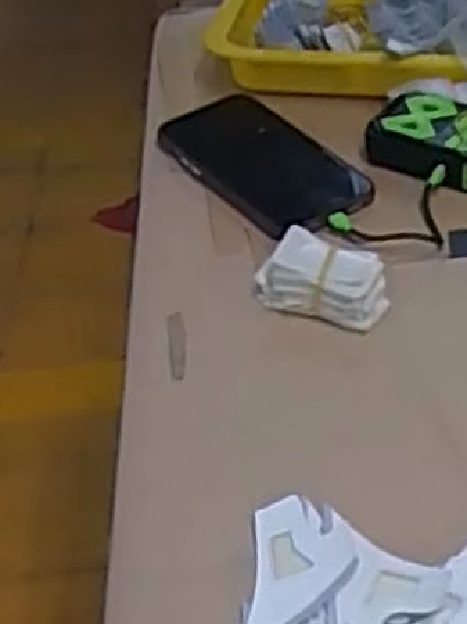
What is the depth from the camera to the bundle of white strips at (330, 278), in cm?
62.9
